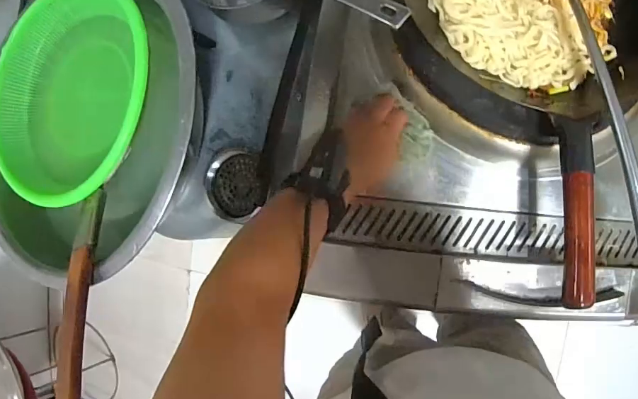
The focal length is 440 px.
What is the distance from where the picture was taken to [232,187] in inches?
21.66

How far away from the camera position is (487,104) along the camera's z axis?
0.45 meters

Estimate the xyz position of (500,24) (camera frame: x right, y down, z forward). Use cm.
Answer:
(20.4, -19.6, 43.3)

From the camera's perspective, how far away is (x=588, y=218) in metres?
0.36

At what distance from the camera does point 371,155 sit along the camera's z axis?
51.7 cm

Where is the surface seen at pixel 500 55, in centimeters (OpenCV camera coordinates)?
(20.0, -15.9, 43.5)

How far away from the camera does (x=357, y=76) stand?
55.6cm

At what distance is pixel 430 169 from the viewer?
527mm

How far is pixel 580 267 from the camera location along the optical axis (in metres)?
0.36

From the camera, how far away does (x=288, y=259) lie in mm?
340

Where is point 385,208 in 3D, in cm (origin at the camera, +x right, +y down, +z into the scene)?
(8.4, 1.1, 54.8)

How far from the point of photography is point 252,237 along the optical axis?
342mm
